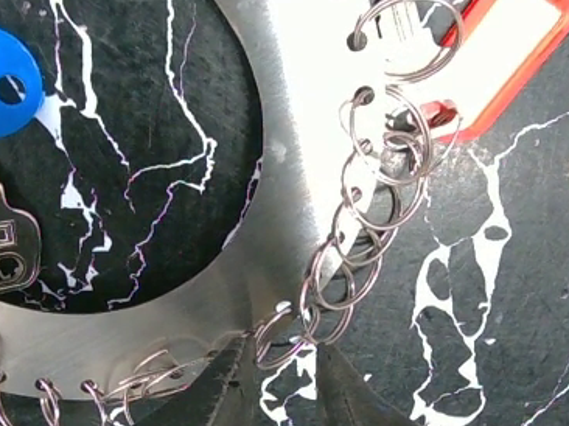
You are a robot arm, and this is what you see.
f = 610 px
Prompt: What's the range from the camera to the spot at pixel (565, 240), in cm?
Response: Approx. 17.0 cm.

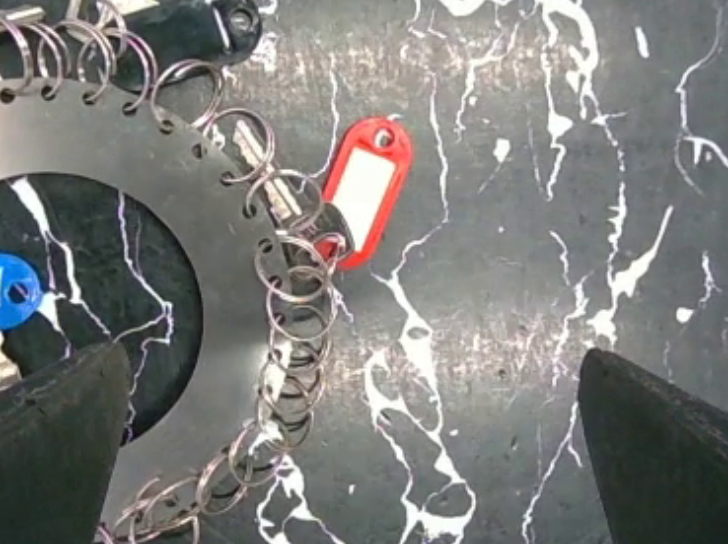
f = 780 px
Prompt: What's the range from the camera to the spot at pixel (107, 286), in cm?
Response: Approx. 23.5 cm.

